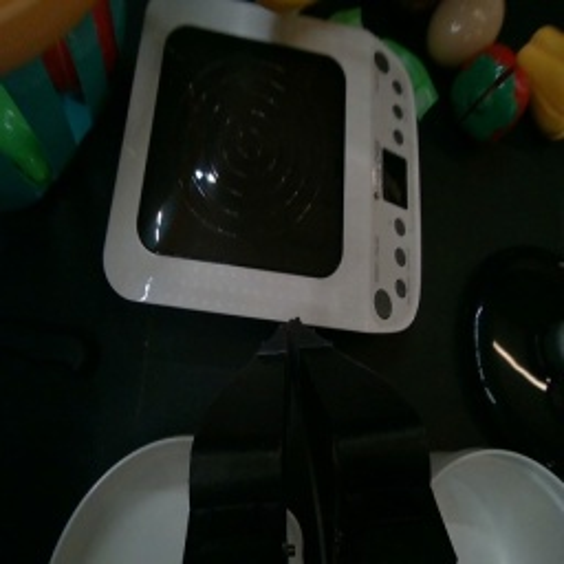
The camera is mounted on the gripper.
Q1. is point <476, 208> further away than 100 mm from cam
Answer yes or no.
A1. Yes

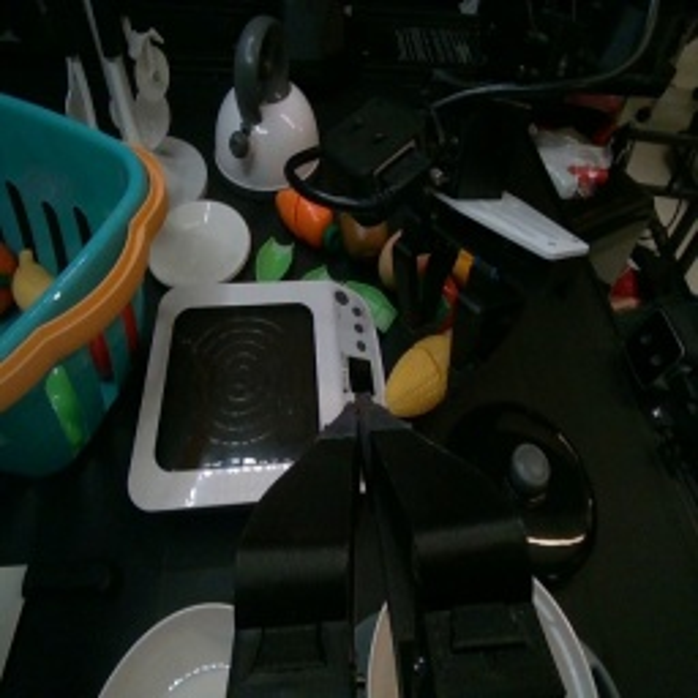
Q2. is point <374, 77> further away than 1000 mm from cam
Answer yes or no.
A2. No

